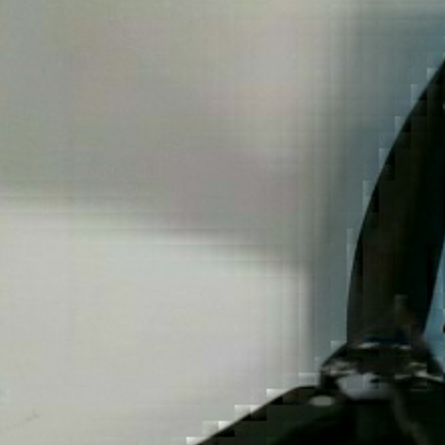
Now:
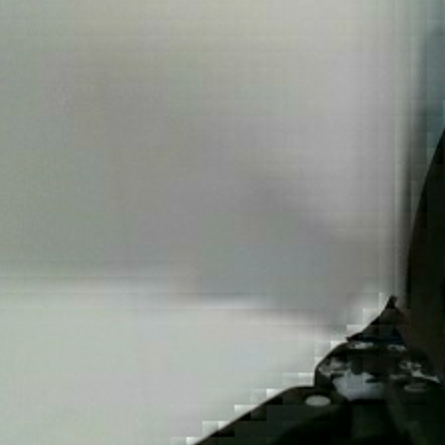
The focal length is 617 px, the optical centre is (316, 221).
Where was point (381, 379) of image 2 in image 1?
on the gripper
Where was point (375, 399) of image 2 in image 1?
on the gripper
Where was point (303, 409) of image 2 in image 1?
on the gripper
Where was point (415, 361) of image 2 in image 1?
on the gripper
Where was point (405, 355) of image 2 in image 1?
on the gripper
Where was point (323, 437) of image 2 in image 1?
on the gripper
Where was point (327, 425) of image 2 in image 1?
on the gripper
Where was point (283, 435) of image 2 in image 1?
on the gripper
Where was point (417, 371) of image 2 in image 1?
on the gripper
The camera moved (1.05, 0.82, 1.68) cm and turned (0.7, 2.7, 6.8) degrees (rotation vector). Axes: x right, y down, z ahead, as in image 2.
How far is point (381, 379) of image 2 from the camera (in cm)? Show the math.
Match in image 1: it moves with the camera, so can't triangulate
Depth ≈ 11.8 cm
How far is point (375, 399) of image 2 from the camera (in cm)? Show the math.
Match in image 1: it moves with the camera, so can't triangulate
Depth ≈ 11.2 cm
